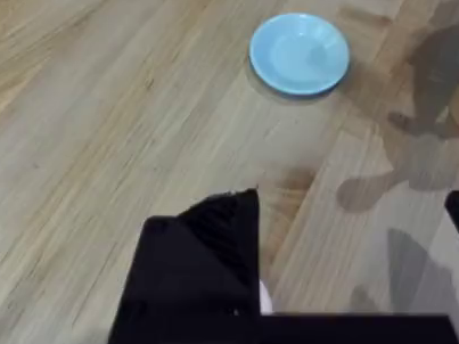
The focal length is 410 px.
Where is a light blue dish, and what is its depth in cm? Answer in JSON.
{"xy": [300, 49], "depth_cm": 33.9}
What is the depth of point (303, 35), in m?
0.344
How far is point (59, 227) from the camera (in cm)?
27.7
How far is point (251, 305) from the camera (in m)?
0.109
